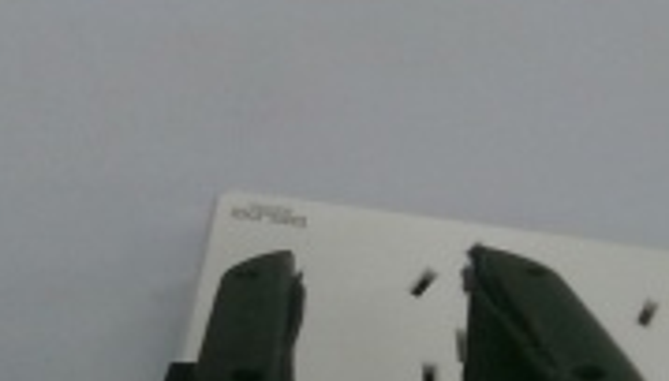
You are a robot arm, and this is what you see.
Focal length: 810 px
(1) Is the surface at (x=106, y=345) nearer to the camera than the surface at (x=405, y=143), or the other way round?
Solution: The surface at (x=106, y=345).
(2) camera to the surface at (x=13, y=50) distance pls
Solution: About 9.4 inches.
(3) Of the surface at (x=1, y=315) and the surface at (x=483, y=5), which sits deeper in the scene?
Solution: The surface at (x=483, y=5).
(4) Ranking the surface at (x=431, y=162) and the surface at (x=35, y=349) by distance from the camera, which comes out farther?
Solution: The surface at (x=431, y=162).
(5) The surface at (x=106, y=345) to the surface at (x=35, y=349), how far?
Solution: About 0.5 inches.
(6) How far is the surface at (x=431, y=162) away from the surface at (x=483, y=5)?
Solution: About 3.9 inches.
